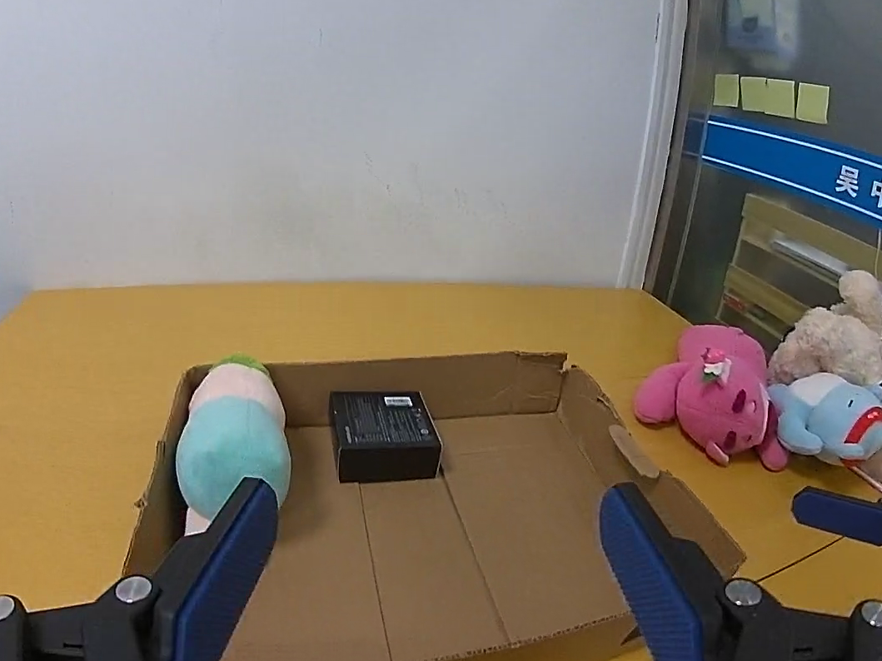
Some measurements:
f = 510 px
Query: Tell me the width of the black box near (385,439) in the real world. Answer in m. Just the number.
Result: 0.100
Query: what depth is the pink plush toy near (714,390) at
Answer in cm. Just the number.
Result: 54.2
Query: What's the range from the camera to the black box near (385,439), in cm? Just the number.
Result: 47.4
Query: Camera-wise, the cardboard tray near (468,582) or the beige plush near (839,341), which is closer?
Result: cardboard tray
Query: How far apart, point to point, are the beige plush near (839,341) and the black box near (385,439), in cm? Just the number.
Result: 60.2
